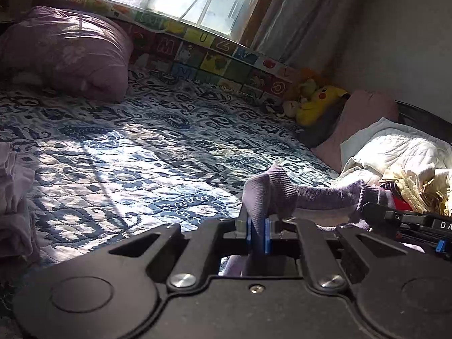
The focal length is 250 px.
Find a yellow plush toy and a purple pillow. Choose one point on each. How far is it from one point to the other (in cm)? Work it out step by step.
Yellow plush toy: at (324, 97), depth ≈ 172.3 cm
Purple pillow: at (76, 53), depth ≈ 73.9 cm
Offset across the image ≈ 118.8 cm
Depth offset = 172.3 − 73.9 = 98.4 cm
Straight-line distance = √(offset across the image² + depth offset²) = √(118.8² + 98.4²) = 154.3 cm
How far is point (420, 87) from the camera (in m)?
1.242
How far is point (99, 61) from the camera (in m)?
0.839
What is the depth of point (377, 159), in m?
0.942
